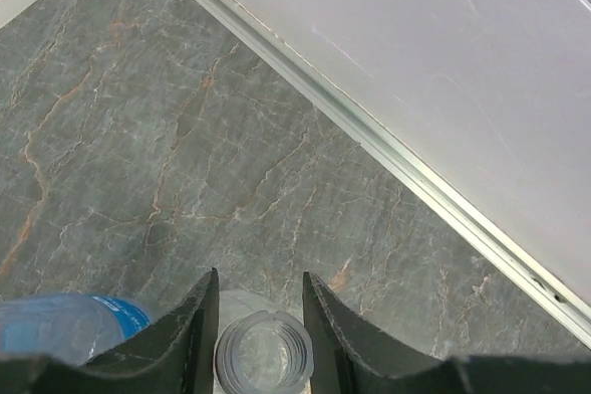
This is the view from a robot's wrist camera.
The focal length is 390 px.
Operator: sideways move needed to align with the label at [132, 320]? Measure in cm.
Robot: left: 7.8 centimeters
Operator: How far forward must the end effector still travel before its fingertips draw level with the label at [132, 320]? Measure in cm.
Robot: 2.9 centimeters
